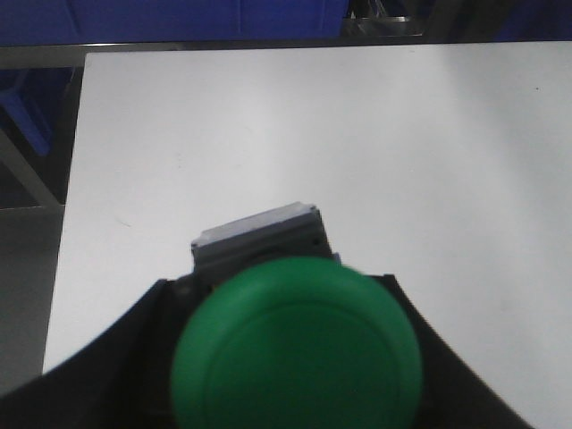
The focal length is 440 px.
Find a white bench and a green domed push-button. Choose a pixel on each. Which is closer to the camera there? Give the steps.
White bench: pixel (357, 134), depth ≈ 44.3 cm
Green domed push-button: pixel (297, 353), depth ≈ 7.7 cm
Compare the depths: 7.7 < 44.3
Closer to the camera: green domed push-button
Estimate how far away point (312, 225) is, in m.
0.12
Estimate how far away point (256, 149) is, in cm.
42.8
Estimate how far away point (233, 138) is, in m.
0.43
